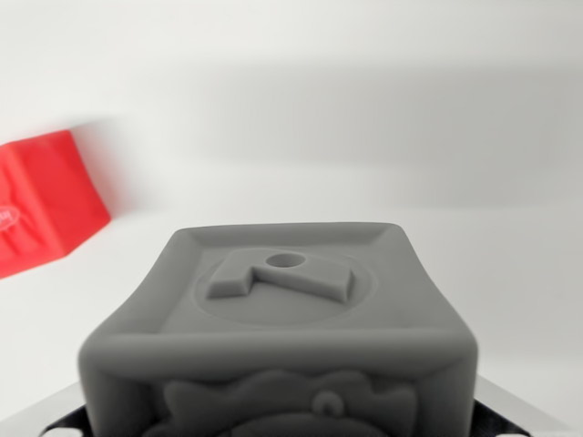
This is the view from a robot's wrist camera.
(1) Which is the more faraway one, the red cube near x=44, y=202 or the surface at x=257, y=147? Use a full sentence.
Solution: Between the surface at x=257, y=147 and the red cube near x=44, y=202, the one that lies farther from the camera is the surface at x=257, y=147.
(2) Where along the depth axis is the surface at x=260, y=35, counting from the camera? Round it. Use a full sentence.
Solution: The range from the camera to the surface at x=260, y=35 is 23 centimetres.
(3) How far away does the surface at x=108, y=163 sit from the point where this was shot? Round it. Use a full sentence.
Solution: The range from the camera to the surface at x=108, y=163 is 25 centimetres.
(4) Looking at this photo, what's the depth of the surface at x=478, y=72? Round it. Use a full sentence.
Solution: The z-distance from the camera to the surface at x=478, y=72 is 23 centimetres.
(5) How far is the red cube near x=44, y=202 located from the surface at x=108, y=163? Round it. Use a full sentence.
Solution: Going straight from the red cube near x=44, y=202 to the surface at x=108, y=163 covers 5 centimetres.
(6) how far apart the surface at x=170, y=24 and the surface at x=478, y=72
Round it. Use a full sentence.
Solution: Between the surface at x=170, y=24 and the surface at x=478, y=72, the distance is 16 centimetres.
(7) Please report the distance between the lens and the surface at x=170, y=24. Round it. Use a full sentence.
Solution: The depth of the surface at x=170, y=24 is 23 centimetres.
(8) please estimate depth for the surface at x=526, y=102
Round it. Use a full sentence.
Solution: From where the picture was taken, the surface at x=526, y=102 is about 24 centimetres away.
